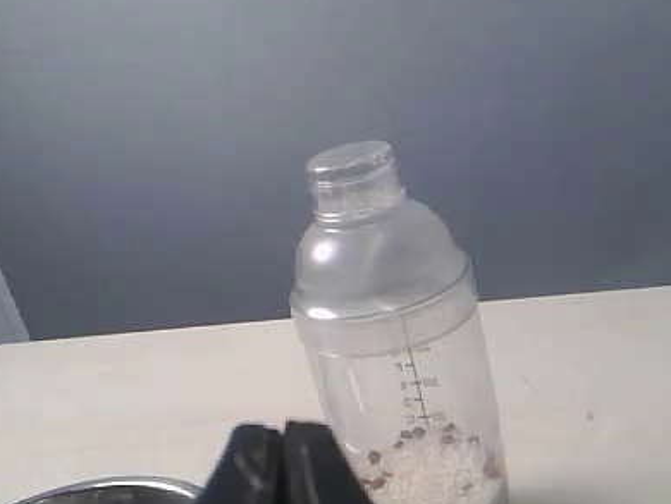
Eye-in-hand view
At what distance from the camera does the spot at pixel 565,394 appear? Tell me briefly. Depth: 19.4 inches.
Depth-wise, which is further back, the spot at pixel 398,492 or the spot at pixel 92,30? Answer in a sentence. The spot at pixel 92,30 is more distant.
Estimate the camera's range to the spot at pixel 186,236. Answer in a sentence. I'd say 36.9 inches.
